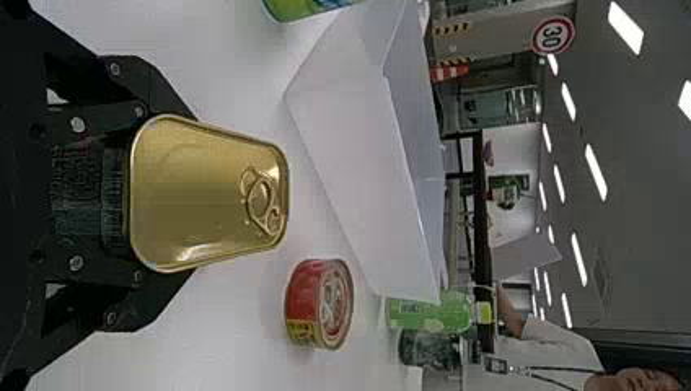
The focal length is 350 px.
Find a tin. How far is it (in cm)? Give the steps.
Position in the image: (320, 303)
Edges: (319, 261), (319, 347)
Span in pixels = 347 - 261 = 86 px
Physical span ≈ 6.8 cm
Distance = focal length * physical span / span in pixels = 350 * 6.8 / 86 = 27.7 cm
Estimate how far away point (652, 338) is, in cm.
166.0
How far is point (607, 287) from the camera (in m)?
5.261
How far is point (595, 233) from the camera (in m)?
5.671
